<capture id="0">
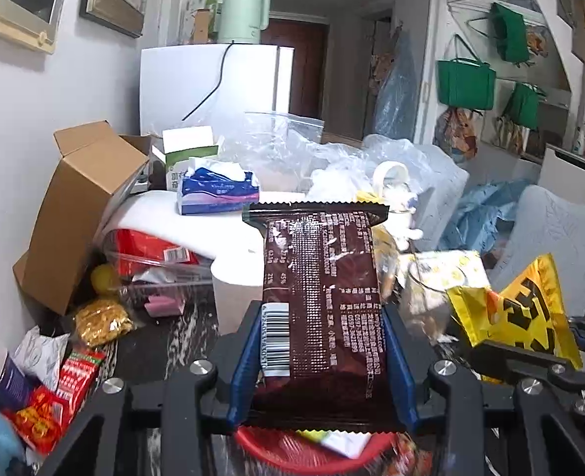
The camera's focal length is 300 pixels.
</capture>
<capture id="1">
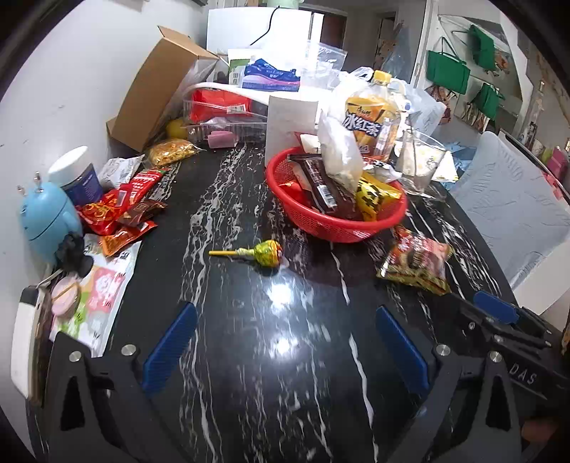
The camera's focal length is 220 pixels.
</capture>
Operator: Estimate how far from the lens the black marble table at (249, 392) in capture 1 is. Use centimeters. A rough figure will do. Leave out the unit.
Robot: 14
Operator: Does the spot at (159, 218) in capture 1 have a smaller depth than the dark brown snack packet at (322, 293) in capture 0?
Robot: No.
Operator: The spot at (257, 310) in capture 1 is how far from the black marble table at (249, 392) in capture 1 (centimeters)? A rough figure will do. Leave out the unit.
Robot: 8
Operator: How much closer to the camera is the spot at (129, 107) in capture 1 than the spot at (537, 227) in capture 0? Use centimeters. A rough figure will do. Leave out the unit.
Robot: 26
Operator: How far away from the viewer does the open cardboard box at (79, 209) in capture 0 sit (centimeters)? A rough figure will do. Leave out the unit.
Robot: 32
